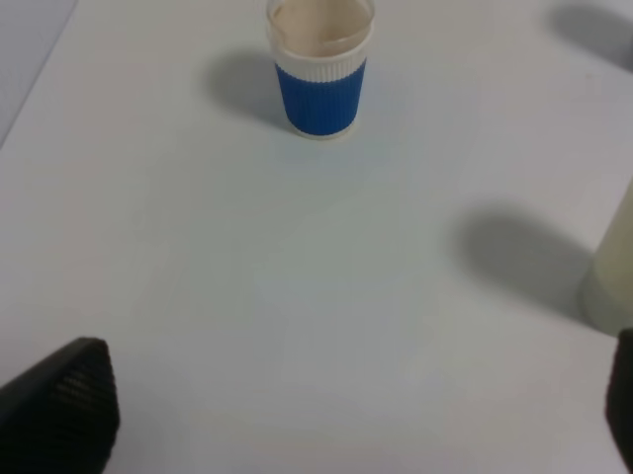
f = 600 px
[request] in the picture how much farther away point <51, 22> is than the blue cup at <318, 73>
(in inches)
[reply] Point <51, 22> is farther by 5.6 inches.
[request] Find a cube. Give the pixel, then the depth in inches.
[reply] This photo doesn't show any cube.
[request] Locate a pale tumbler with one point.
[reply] <613, 268>
